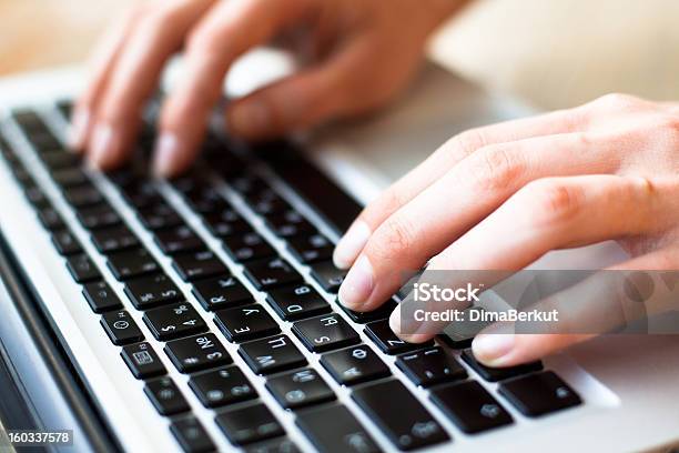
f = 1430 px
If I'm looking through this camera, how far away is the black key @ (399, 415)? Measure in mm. Around 360 mm.
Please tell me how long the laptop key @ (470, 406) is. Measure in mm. Roughly 22 mm at its longest.
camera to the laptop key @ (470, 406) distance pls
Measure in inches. Close to 14.3 in.
